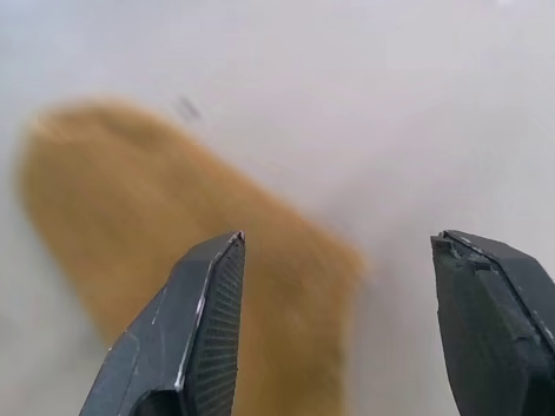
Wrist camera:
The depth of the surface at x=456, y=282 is 82 millimeters.
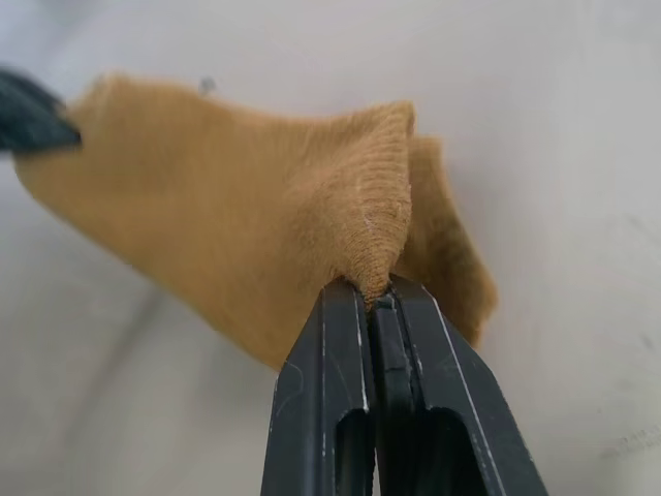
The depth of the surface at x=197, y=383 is 127 millimeters.
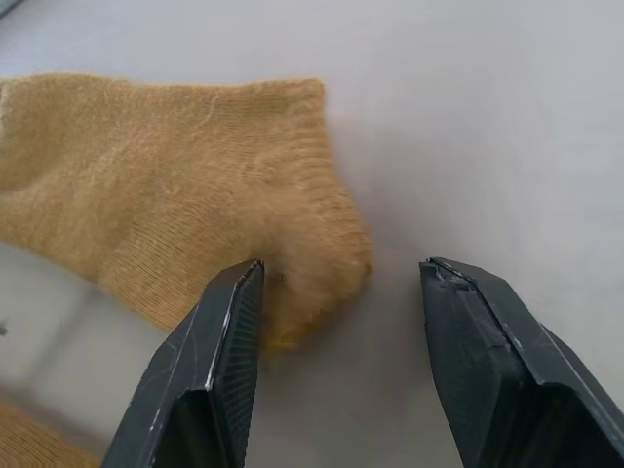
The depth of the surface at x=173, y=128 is 128 millimeters.
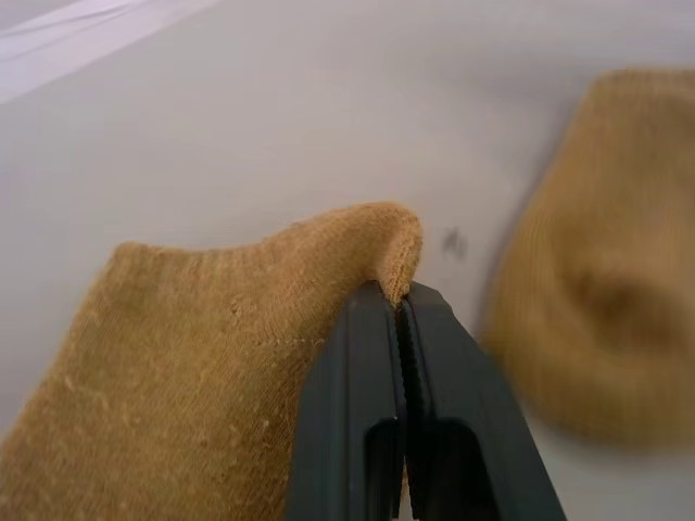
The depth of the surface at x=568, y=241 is 114 millimeters.
